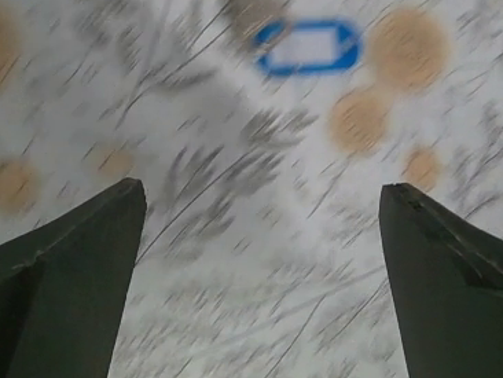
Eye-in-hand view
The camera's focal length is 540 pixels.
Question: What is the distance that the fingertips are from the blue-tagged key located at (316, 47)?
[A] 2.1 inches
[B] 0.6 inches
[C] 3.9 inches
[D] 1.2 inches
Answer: [C]

